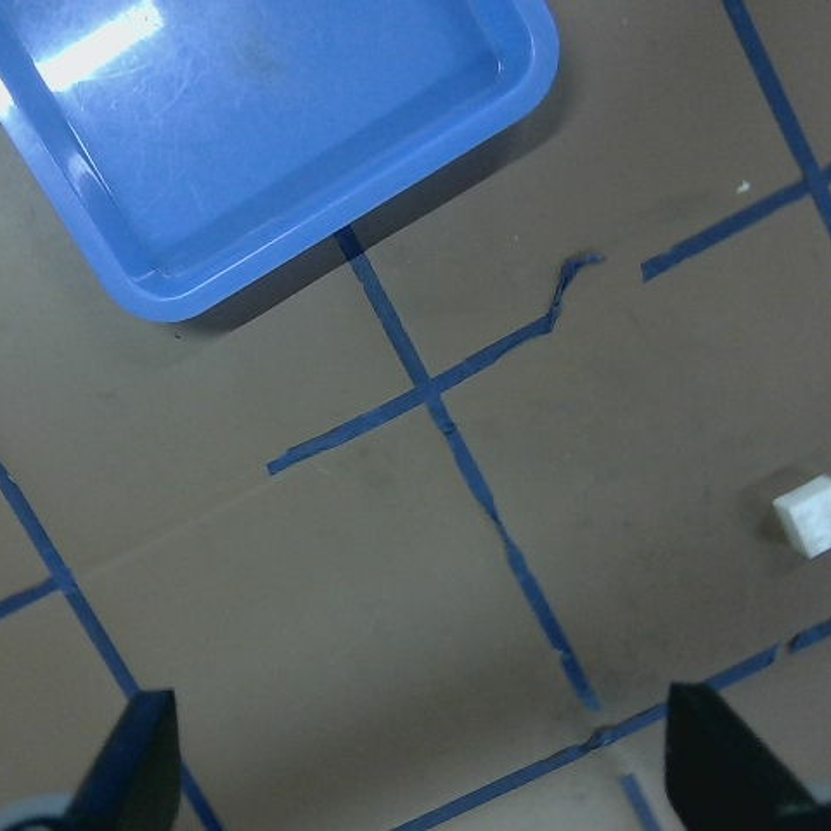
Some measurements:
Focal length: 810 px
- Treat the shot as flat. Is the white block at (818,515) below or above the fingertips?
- above
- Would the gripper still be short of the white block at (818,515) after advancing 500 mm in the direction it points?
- nope
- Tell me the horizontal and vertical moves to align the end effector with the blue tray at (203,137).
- left 97 mm and up 177 mm
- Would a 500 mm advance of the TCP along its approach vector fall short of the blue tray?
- nope
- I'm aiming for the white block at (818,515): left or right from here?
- right
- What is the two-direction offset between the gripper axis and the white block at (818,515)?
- right 239 mm and down 28 mm
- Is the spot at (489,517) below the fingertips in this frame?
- nope
